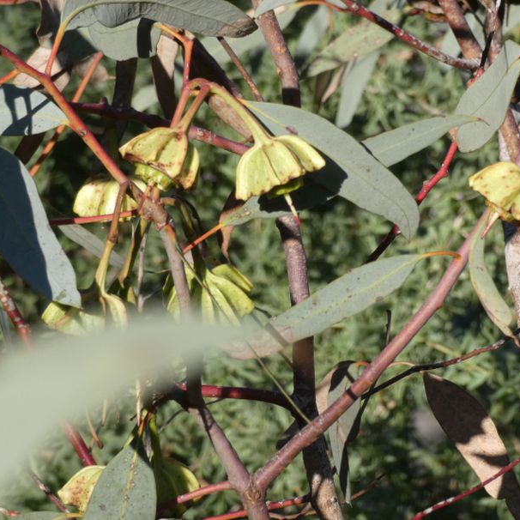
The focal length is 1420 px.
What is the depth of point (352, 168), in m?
0.429
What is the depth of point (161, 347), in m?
0.357
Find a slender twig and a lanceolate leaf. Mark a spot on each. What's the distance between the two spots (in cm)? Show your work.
Slender twig: at (371, 367), depth ≈ 40.7 cm
Lanceolate leaf: at (330, 305), depth ≈ 43.0 cm
Difference across the image ≈ 2.1 cm
Depth difference = 43.0 - 40.7 = 2.3 cm
Straight-line distance = √(difference across the image² + depth difference²) = √(2.1² + 2.3²) = 3.1 cm
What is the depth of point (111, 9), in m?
0.432
